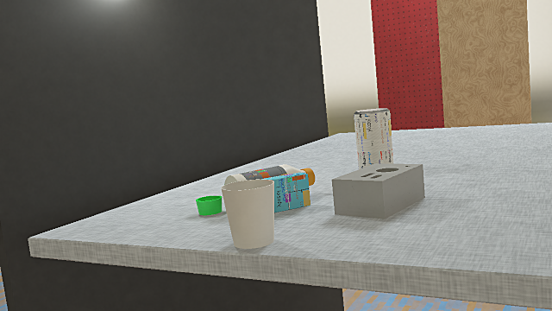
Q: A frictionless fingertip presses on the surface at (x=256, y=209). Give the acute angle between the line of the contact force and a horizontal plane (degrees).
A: Approx. 6 deg
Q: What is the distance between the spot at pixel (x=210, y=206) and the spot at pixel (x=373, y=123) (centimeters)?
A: Approx. 34.1 cm
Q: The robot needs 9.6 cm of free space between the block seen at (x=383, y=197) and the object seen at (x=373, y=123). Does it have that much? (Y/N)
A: Y
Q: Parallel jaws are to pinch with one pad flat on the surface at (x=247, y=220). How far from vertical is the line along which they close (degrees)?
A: Approx. 84 deg
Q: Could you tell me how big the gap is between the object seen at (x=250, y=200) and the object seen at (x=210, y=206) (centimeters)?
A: Approx. 15.3 cm
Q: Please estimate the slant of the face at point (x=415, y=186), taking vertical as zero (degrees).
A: Approx. 0 deg
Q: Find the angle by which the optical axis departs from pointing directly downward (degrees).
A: Approx. 83 deg
